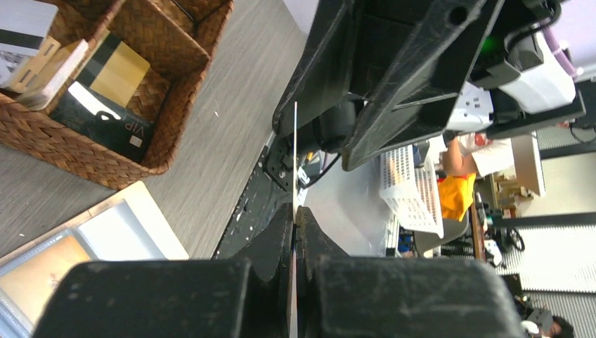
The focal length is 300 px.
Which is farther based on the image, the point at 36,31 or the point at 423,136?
the point at 36,31

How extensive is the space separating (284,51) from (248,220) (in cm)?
35.5

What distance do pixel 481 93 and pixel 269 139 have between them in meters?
0.34

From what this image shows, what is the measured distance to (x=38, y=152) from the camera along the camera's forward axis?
243 millimetres

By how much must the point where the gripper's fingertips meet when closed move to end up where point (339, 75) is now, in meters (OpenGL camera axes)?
(0.027, 0.073, -0.029)

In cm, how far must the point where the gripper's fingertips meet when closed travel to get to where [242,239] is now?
29.7

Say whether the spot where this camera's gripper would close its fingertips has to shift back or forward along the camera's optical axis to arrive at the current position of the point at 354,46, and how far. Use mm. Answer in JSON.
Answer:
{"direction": "forward", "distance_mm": 28}

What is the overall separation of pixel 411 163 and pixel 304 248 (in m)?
0.74

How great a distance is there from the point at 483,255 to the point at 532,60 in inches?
120.59

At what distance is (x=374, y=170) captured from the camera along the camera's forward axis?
0.87 m

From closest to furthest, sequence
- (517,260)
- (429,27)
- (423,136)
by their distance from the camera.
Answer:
(429,27)
(423,136)
(517,260)

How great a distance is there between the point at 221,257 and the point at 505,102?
0.46 metres

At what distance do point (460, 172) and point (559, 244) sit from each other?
117.86 inches

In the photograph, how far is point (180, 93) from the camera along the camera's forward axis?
33.7cm

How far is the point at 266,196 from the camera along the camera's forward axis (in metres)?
0.48

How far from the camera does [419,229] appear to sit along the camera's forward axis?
89.0cm

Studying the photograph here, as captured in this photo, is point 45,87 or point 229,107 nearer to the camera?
point 45,87

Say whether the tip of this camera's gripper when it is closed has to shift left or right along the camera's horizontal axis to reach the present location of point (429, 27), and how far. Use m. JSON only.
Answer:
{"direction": "right", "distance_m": 0.060}

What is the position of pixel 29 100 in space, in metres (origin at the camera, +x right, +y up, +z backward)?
(-0.181, 0.047, -0.203)

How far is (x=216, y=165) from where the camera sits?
1.345ft

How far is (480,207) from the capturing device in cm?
302.0

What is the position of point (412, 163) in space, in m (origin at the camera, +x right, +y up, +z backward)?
(0.289, 0.017, -0.767)

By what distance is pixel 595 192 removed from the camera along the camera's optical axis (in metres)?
3.46

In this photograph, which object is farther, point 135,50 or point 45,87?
point 135,50

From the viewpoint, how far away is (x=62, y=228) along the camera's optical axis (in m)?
0.26

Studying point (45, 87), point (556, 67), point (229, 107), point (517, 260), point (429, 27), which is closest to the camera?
point (429, 27)

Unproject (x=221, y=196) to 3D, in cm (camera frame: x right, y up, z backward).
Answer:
(-10.3, -3.5, -40.8)
